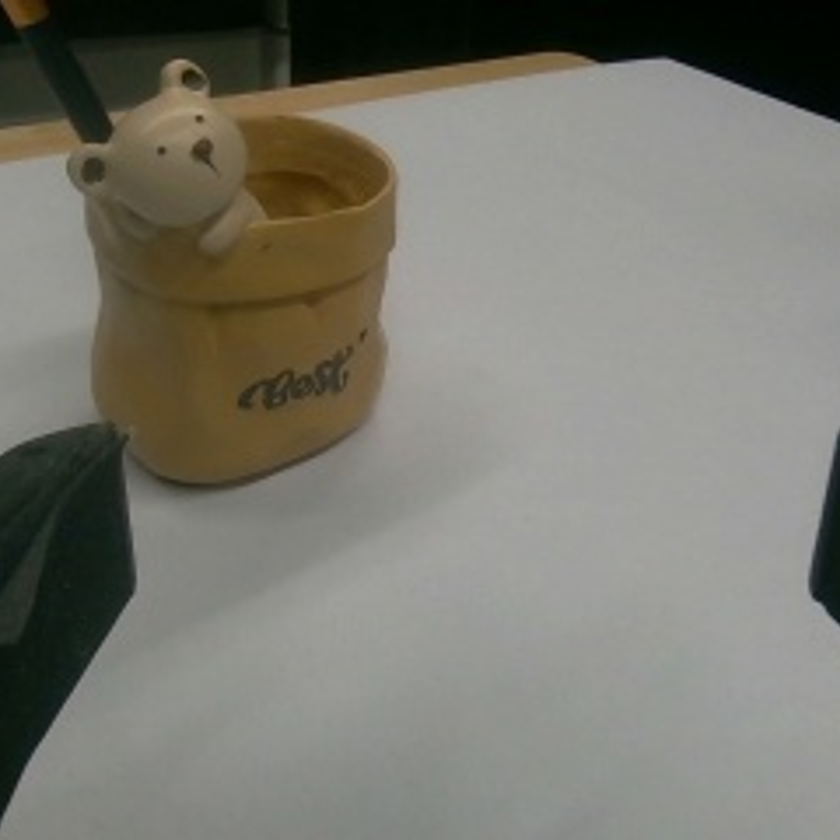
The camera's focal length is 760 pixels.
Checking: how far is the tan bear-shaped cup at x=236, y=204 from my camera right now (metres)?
roughly 0.163 metres
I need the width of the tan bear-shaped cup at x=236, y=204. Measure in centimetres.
roughly 7.1 centimetres
